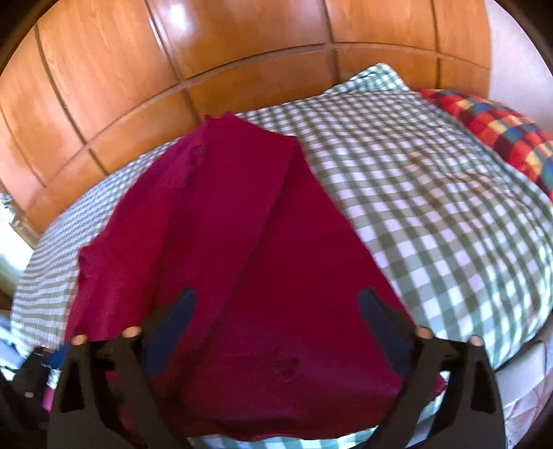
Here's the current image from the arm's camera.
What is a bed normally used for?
It is normally used for sleeping or resting on.
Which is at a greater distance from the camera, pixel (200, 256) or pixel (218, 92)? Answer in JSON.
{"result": "pixel (218, 92)"}
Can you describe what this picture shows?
A dark red cloth is spread over a bed with a green and white checked cover, beside a brown panelled surface, with dark gripper parts at the bottom of the view.
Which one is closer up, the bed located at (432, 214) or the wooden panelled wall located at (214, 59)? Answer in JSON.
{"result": "bed"}
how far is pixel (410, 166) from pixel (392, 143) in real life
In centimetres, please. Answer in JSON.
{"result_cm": 6.1}
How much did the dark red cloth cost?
Can't tell from the photo.
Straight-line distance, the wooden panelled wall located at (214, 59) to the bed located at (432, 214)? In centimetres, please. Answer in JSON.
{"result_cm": 52.9}
